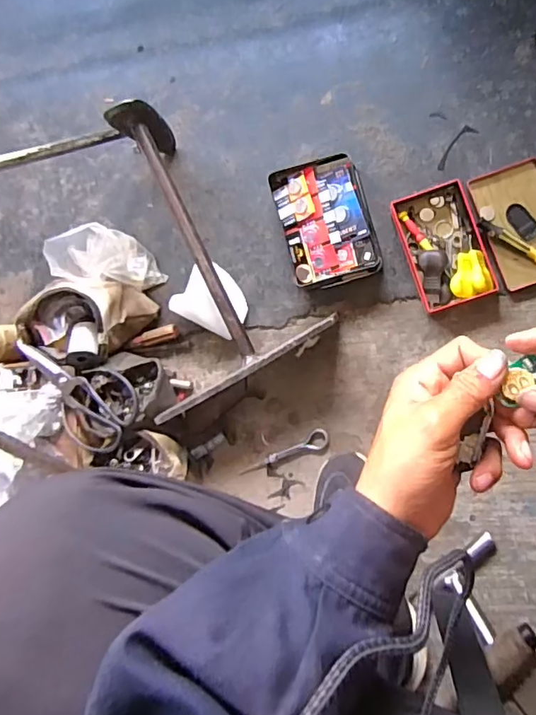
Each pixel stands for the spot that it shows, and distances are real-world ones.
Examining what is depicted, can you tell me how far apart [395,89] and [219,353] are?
17.23 inches

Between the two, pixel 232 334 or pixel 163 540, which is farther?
pixel 232 334

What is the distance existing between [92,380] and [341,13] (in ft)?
1.965

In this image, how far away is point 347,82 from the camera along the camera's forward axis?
669 mm

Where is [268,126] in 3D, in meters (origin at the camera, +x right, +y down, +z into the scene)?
(0.002, -0.324, 0.692)

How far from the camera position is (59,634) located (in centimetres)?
32.8

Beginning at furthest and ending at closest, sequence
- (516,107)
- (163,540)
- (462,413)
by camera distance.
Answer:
(516,107), (163,540), (462,413)

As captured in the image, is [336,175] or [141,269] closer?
[336,175]

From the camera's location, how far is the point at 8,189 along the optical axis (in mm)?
794

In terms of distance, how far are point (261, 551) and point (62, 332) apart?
43.9cm

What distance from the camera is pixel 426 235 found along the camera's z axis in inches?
25.29

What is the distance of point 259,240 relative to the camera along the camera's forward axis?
2.329 feet

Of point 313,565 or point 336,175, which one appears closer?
point 313,565

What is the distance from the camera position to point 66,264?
0.713 meters

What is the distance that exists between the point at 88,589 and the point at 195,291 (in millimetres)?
410

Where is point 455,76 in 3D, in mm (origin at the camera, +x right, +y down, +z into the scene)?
(256, -386, 633)

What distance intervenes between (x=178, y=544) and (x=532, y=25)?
0.730 metres

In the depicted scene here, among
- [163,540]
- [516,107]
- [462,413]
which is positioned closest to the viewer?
[462,413]

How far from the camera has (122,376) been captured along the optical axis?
689mm

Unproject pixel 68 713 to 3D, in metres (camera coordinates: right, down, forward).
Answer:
(-0.098, 0.180, 0.330)

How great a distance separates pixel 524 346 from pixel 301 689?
0.216 metres

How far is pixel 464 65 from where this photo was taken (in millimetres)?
628

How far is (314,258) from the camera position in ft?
2.164
